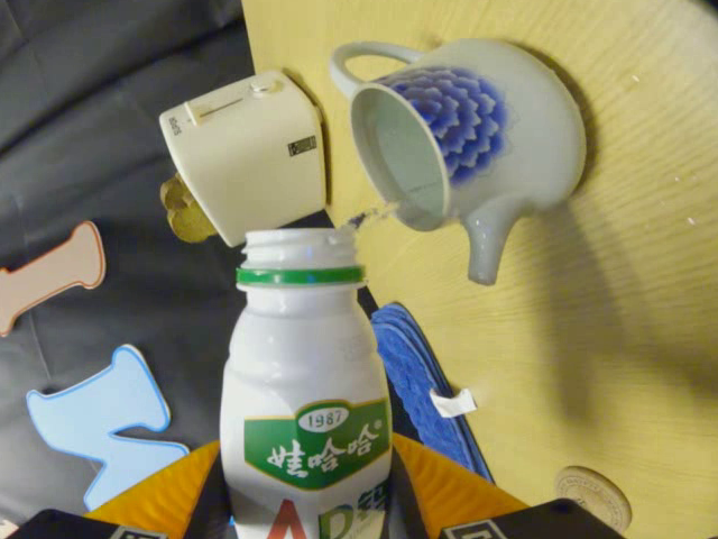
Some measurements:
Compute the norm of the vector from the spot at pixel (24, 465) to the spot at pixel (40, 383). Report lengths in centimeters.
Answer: About 23.7cm.
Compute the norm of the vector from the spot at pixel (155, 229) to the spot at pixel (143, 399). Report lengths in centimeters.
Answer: About 32.3cm.
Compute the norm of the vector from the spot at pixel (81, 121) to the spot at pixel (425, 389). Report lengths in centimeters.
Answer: About 68.4cm.
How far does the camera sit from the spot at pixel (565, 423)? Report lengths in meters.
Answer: About 0.196m.
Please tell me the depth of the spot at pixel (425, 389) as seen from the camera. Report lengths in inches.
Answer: About 15.6in.
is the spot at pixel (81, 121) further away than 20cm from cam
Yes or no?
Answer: Yes.
